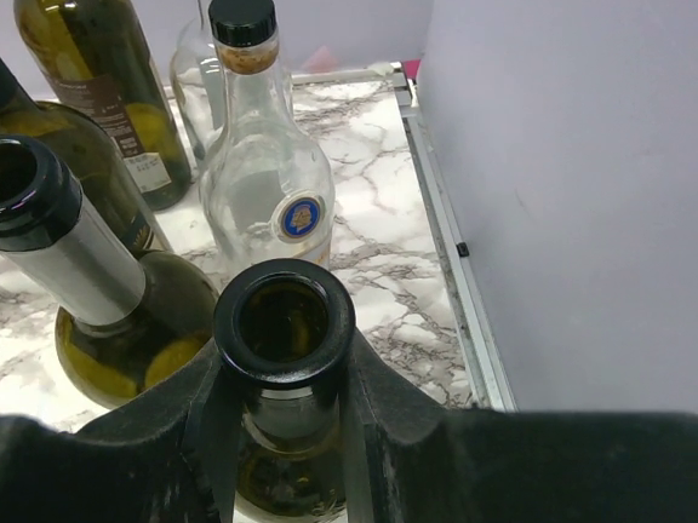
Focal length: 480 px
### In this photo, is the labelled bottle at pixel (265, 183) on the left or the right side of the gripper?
left

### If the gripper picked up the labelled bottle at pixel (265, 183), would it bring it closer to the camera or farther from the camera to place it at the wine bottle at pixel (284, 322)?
closer

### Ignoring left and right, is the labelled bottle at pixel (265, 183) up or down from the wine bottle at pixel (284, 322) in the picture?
up

